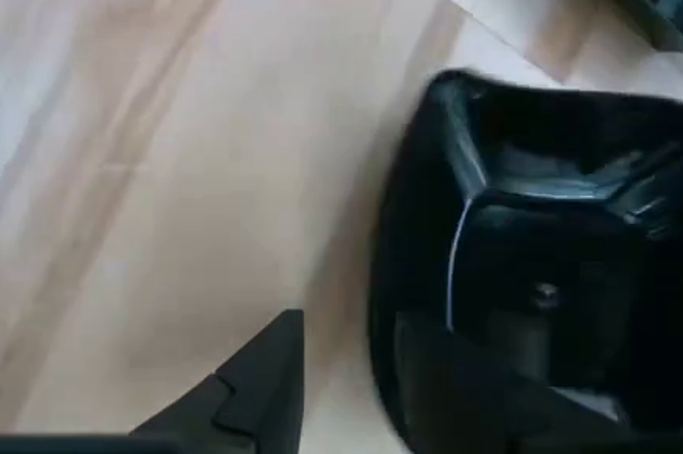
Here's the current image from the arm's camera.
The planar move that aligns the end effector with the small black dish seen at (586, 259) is 5.8 cm right and 1.1 cm up.
